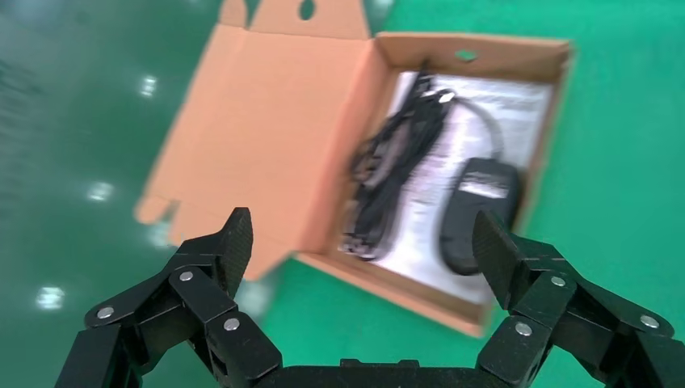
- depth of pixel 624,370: 9 centimetres
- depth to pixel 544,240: 29 centimetres
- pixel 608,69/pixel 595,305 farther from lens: pixel 608,69
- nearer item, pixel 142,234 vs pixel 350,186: pixel 350,186
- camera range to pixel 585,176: 29 centimetres
